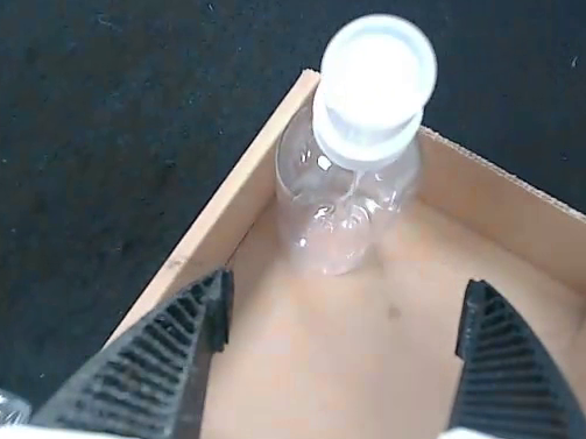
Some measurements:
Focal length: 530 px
(1) How far is pixel (347, 346) from me, looking through this camera (centimetres)? A rough figure will do. Number only.
Solution: 22
(2) Give the depth of pixel (72, 204) relative to the camera. In centimetres, please. A rough figure will do. Number only.
Solution: 23
(3) What depth does the camera see pixel (61, 303) at (centimetres)? A rough figure will do. Number only.
Solution: 22
(4) For this image, determine the depth of pixel (403, 314). In centimetres, please. A rough figure will do. Number only.
Solution: 22
(5) Depth estimate for pixel (15, 164), please. In centimetres, please. A rough figure will do. Number only.
Solution: 23
(6) Let me know the depth of pixel (277, 21). In centimetres, please. A rough figure will do. Number only.
Solution: 25
